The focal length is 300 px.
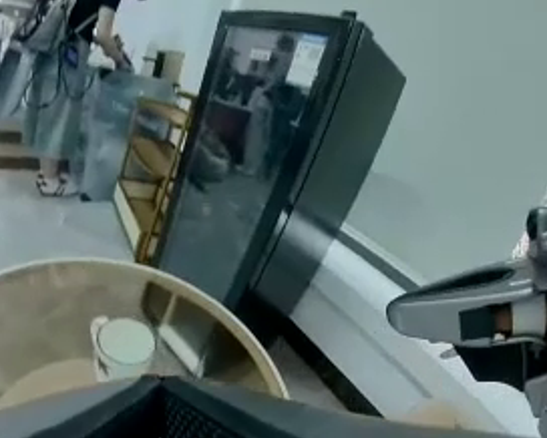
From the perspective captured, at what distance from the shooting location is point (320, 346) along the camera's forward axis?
45.19 inches

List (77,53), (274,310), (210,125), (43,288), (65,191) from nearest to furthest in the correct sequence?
(43,288)
(210,125)
(274,310)
(77,53)
(65,191)

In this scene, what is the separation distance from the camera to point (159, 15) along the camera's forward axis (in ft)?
6.15

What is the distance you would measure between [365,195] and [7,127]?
239.4 cm

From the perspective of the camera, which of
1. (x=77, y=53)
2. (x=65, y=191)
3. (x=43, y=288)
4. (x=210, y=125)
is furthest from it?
(x=65, y=191)

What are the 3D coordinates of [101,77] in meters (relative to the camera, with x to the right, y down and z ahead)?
(-0.837, -0.770, 1.330)

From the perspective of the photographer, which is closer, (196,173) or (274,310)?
(196,173)

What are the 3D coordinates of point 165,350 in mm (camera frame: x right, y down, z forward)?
(-217, 290, 599)

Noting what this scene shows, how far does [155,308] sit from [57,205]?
1.25 metres

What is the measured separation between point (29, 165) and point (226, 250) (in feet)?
5.74

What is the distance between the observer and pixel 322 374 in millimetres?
1142

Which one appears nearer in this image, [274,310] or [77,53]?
[274,310]

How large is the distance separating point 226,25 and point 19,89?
108.8cm

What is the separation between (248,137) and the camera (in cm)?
72.3

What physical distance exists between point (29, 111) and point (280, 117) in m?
1.41

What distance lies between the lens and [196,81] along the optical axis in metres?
1.69

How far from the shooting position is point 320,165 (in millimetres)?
705

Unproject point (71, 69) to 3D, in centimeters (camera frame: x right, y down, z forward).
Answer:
(-92.6, -77.2, 118.0)

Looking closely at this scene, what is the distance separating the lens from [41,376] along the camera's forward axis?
460 millimetres

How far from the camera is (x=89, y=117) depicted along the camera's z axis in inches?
54.59

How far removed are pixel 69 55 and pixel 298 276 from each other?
4.683 feet

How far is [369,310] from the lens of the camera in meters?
1.05

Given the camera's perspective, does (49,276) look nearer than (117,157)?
Yes
